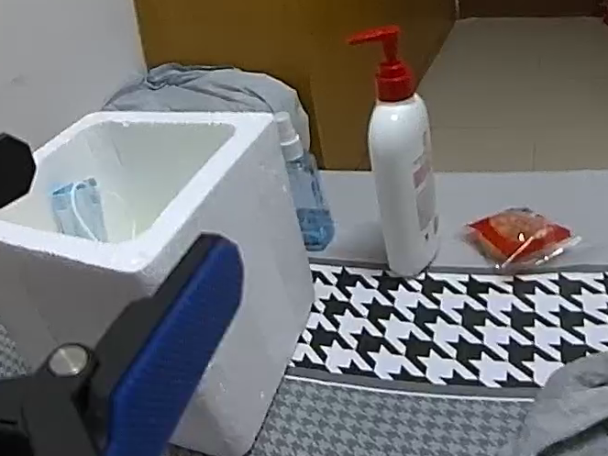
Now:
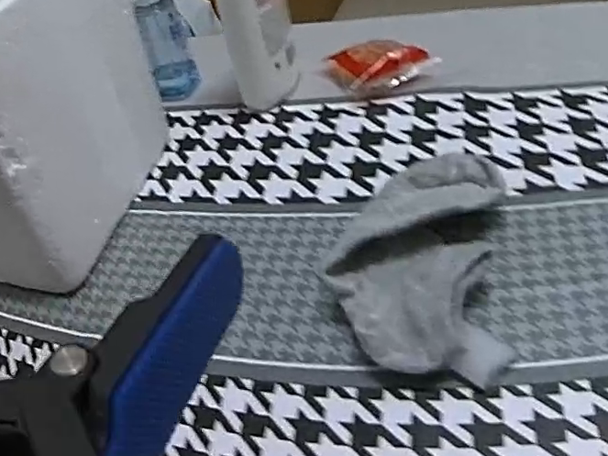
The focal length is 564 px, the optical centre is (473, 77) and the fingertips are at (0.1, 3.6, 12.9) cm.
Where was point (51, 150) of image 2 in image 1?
[228, 342]
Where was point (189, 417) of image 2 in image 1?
out of view
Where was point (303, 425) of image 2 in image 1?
out of view
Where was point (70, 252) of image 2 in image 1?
[241, 428]
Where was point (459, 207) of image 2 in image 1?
out of view
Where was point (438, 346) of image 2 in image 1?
out of view
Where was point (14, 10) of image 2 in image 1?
[197, 214]
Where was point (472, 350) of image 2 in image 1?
out of view
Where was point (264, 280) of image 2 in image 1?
out of view
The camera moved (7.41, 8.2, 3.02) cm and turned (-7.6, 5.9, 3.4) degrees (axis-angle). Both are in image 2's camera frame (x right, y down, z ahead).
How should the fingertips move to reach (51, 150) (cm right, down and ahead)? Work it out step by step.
Match in image 1: (228, 342)
Lens distortion: too large to triangulate
Depth ~ 24.4 cm
Right of the camera ~ -23.2 cm
Down from the camera ~ 4.0 cm
Offset = (right, down, depth) - fingertips = (-23.2, 4.0, 24.4) - (0.1, 3.6, 12.9) = (-23.3, 0.4, 11.5) cm
Between the fingers? no
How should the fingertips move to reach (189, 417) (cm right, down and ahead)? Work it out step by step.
Match in image 1: out of view, so can't triangulate
Depth ~ 19.2 cm
Right of the camera ~ -12.5 cm
Down from the camera ~ 15.0 cm
Offset = (right, down, depth) - fingertips = (-12.5, 15.0, 19.2) - (0.1, 3.6, 12.9) = (-12.6, 11.4, 6.3) cm
Between the fingers? no
